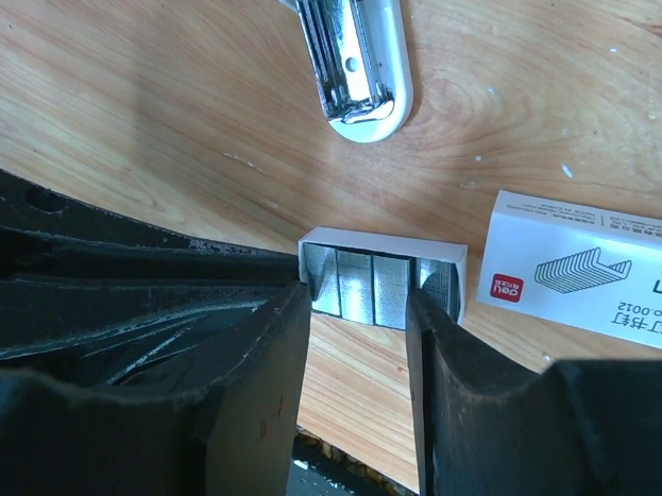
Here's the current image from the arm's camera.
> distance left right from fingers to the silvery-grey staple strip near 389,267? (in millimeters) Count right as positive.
11
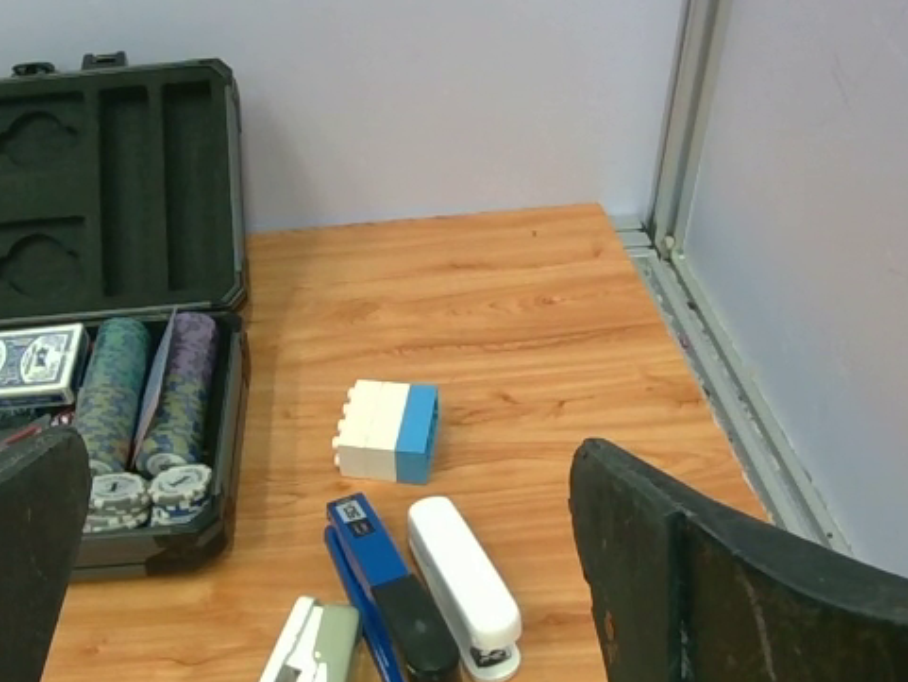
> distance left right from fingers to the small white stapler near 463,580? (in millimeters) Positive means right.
60
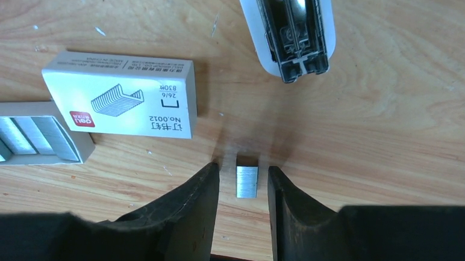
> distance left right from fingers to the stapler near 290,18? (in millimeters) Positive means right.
16
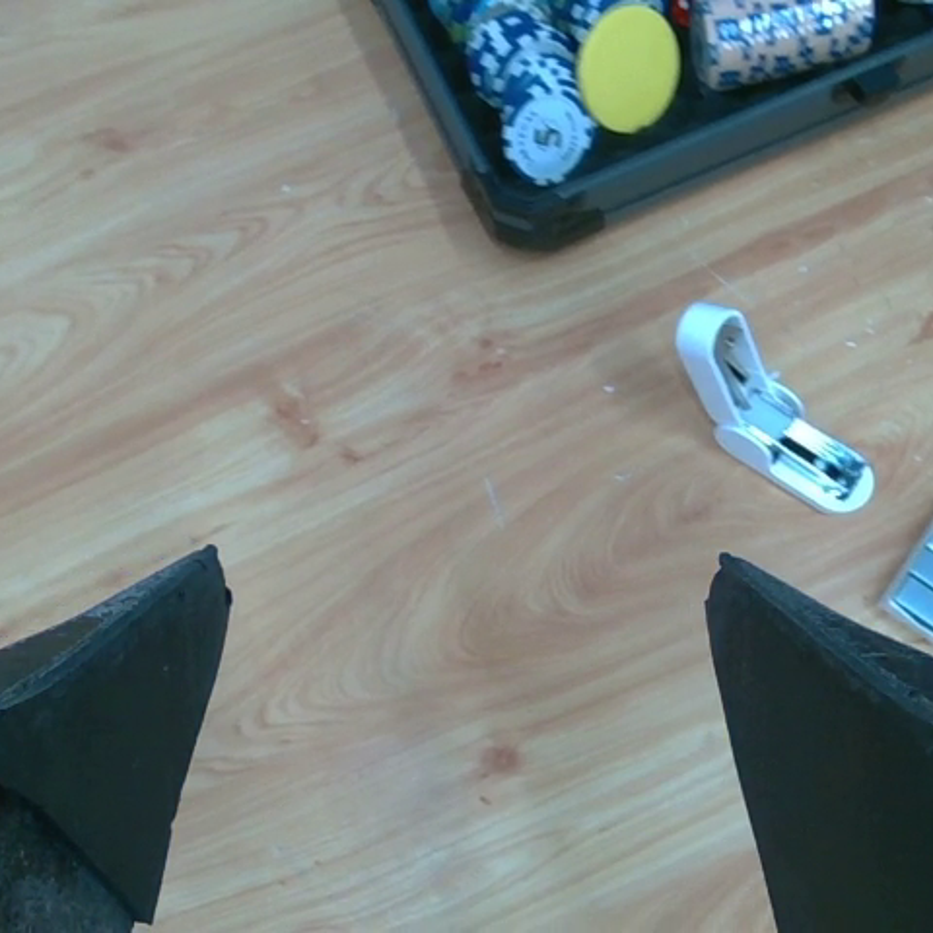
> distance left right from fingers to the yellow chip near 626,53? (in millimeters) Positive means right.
65
